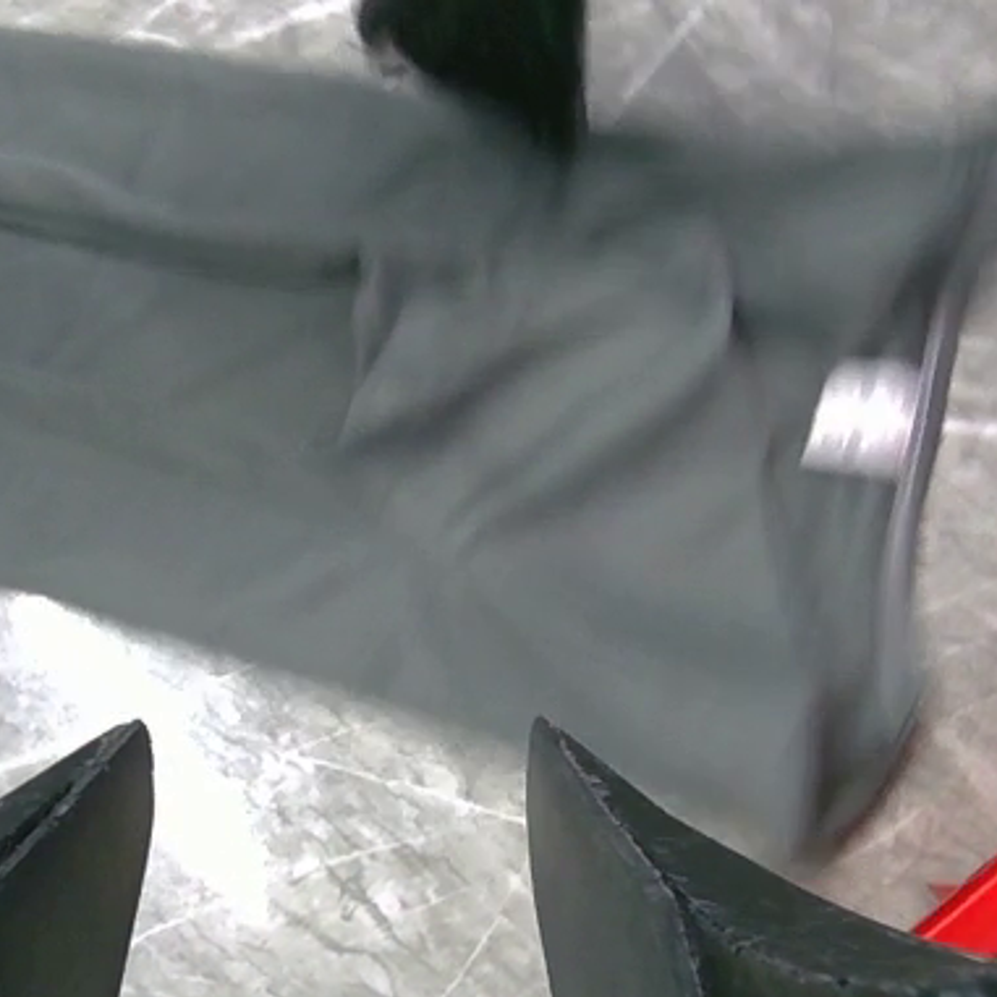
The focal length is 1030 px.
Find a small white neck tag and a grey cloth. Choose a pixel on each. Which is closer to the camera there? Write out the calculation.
Small white neck tag: pixel (864, 412), depth ≈ 34.0 cm
Grey cloth: pixel (265, 365), depth ≈ 39.0 cm
Comparison: 34.0 < 39.0
Closer to the camera: small white neck tag
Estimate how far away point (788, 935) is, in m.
0.075
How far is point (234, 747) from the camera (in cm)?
36.5
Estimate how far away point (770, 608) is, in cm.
33.3
